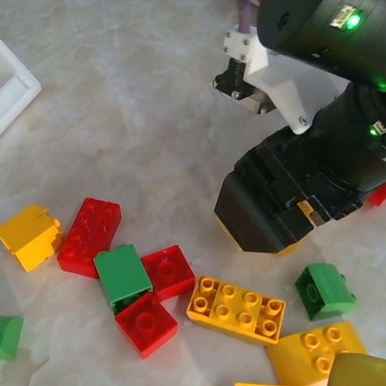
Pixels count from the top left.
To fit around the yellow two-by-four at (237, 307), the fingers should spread 1.3 in.
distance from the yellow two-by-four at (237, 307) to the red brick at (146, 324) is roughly 2.5 in
